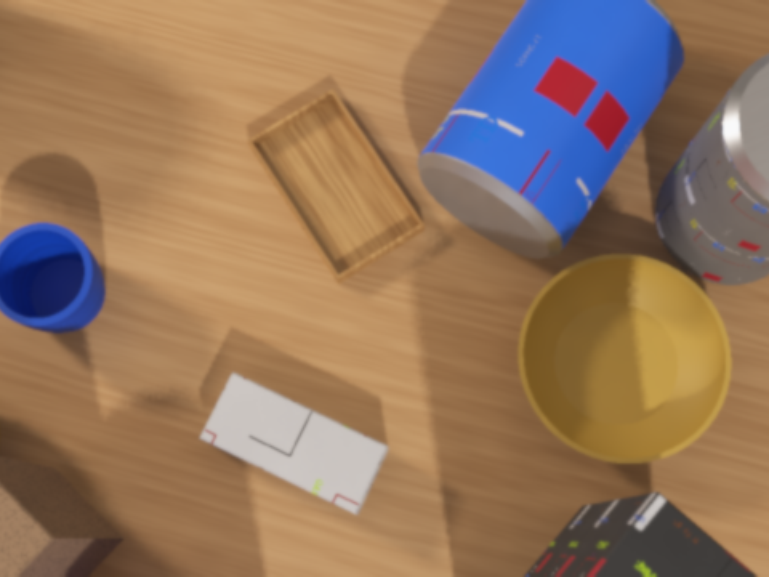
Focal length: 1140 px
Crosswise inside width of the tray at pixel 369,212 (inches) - 1.7 in
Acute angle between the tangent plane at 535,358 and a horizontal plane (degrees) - 46°
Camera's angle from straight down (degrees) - 12°
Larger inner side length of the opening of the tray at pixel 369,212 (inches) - 3.0 in
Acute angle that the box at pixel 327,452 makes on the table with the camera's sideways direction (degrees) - 25°
